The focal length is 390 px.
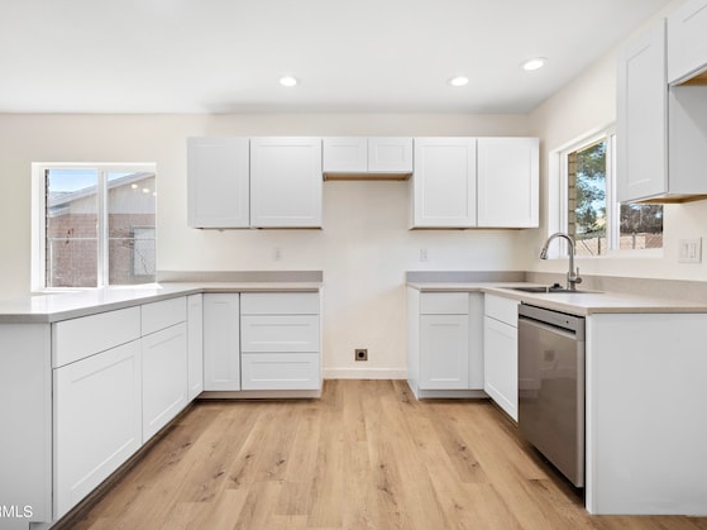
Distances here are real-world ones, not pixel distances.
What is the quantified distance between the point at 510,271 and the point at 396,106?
178 cm

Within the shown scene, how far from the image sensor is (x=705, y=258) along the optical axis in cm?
177

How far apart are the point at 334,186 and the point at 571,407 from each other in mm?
2510

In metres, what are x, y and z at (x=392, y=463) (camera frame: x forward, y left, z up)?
(2.03, -0.20, -1.04)

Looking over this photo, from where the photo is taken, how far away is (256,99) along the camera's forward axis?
3.16 metres

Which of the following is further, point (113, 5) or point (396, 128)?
point (396, 128)

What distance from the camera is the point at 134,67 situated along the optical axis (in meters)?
2.64

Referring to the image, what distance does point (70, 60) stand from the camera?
253cm

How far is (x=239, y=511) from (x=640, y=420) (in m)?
1.71

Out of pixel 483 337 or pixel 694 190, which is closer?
pixel 694 190

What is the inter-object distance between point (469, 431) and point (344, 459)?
33.8 inches

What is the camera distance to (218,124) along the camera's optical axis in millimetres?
3482

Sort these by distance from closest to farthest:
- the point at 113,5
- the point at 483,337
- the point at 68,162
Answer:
the point at 113,5, the point at 483,337, the point at 68,162

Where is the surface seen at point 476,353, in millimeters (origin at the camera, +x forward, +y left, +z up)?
(2941, -921, -665)

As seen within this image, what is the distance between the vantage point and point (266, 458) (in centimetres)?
208

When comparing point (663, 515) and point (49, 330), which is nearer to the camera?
point (49, 330)

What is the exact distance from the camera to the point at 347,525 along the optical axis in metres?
1.55

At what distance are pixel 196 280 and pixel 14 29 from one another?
2.03 metres

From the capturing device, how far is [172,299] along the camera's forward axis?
2.41 metres

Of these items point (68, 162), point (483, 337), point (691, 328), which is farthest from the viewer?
point (68, 162)

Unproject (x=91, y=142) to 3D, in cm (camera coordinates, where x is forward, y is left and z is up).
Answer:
(345, 235, 110)

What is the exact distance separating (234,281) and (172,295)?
113cm

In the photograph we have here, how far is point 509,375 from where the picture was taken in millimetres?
2452
